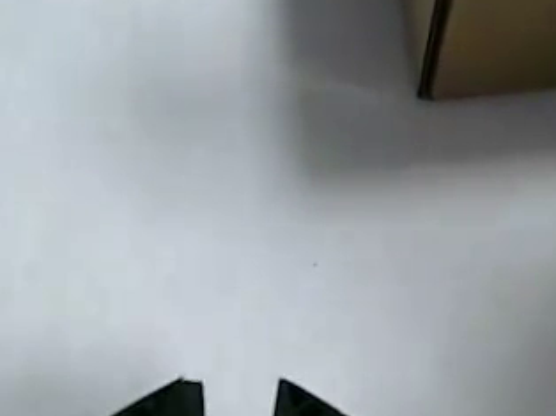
The estimated depth of the surface at <523, 383> from the camera is 162 mm.
The estimated depth of the surface at <190, 277> from the camera is 176 mm.
The estimated depth of the surface at <287, 363> from the camera is 167 mm.
The estimated depth of the surface at <48, 181> from the camera is 189 mm.
The estimated depth of the surface at <119, 27> from the camera is 208 mm.
